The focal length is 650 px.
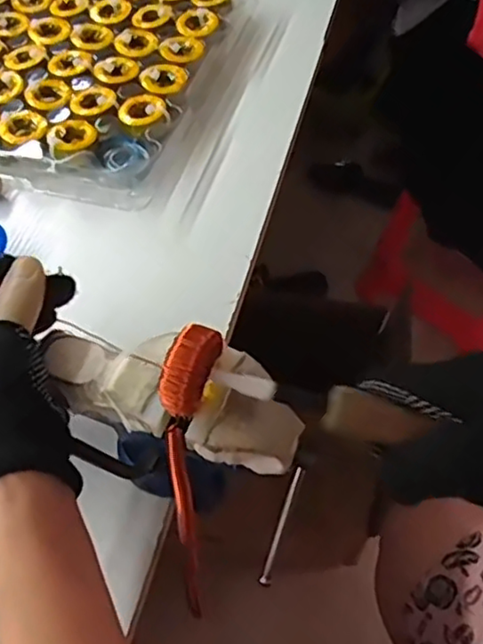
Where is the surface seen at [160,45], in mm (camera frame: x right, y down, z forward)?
(-74, -253, 581)

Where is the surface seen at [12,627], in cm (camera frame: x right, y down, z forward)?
(-9.5, 12.7, 27.0)

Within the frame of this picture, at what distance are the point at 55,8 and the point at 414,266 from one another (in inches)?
32.76

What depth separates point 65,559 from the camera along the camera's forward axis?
0.962 ft

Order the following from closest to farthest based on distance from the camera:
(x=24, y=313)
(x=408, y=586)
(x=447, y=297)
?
(x=24, y=313) < (x=408, y=586) < (x=447, y=297)

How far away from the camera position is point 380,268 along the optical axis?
1.355m

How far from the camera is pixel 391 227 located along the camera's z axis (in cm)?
137.1

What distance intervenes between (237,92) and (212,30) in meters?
0.063

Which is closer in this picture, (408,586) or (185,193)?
(185,193)

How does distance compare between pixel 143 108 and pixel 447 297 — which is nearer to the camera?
pixel 143 108

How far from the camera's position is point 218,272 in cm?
47.5

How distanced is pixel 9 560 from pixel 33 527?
1.7cm

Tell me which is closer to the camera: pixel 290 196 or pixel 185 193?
pixel 185 193

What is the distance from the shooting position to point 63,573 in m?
0.289

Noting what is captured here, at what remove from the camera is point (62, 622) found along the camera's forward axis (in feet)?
0.914

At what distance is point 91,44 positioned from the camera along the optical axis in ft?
1.937

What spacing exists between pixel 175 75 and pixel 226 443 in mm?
374

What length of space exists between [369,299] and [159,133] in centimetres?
89.5

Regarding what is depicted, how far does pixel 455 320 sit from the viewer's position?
1.241 meters

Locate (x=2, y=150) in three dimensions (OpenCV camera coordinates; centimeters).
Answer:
(-19.5, -14.0, 51.4)

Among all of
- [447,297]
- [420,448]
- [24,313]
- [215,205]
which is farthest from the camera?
[447,297]

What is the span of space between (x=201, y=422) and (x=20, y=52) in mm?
443

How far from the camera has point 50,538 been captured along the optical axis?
29.1 centimetres
